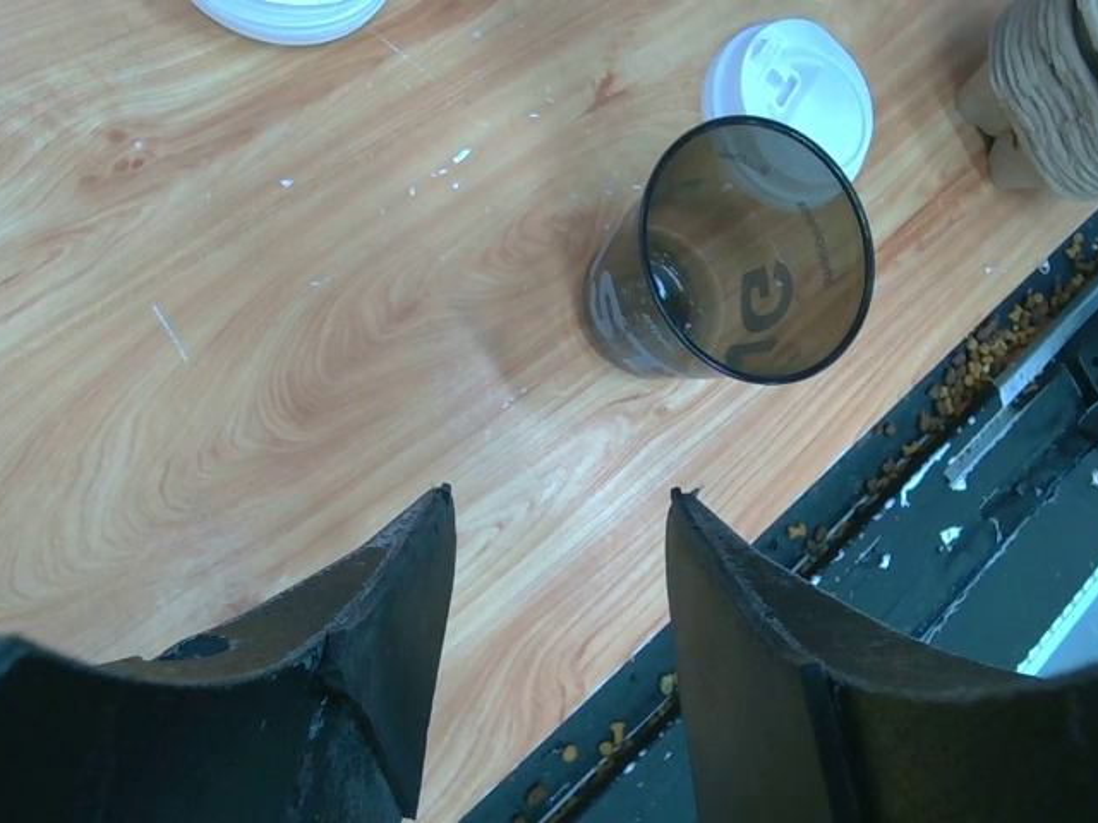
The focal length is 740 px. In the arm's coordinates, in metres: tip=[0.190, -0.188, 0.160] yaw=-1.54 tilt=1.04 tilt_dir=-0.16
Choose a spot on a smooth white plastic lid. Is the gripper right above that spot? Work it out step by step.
Smooth white plastic lid: at (783, 76)
Where the gripper would land: (443, 506)
Gap right in the picture: about 0.146 m
Gap up in the picture: about 0.199 m
Picture right, in the arm's axes = (cos(yaw), sin(yaw)) = (cos(-1.54), sin(-1.54)) = (0.031, -1.000)
Picture up, in the arm's axes = (-sin(yaw), cos(yaw)) = (1.000, 0.031)
Move = gap right * picture right + gap up * picture up = 0.146 * (0.031, -1.000) + 0.199 * (1.000, 0.031) = (0.204, -0.140) m
Goal = tip + move = (0.190, -0.188) + (0.204, -0.140) = (0.394, -0.328) m
Length of the move = sqrt(0.204^2 + (-0.140)^2) = 0.247 m
Lined up (within 0.02 m)? 0.247 >= 0.02, so no
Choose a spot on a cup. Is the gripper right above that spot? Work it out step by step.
Cup: at (728, 287)
Where the gripper would land: (443, 506)
Gap right in the picture: about 0.115 m
Gap up in the picture: about 0.095 m
Picture right, in the arm's axes = (cos(yaw), sin(yaw)) = (cos(-1.54), sin(-1.54)) = (0.031, -1.000)
Picture up, in the arm's axes = (-sin(yaw), cos(yaw)) = (1.000, 0.031)
Move = gap right * picture right + gap up * picture up = 0.115 * (0.031, -1.000) + 0.095 * (1.000, 0.031) = (0.099, -0.112) m
Goal = tip + move = (0.190, -0.188) + (0.099, -0.112) = (0.289, -0.300) m
Length of the move = sqrt(0.099^2 + (-0.112)^2) = 0.149 m
Lined up (within 0.02 m)? 0.149 >= 0.02, so no
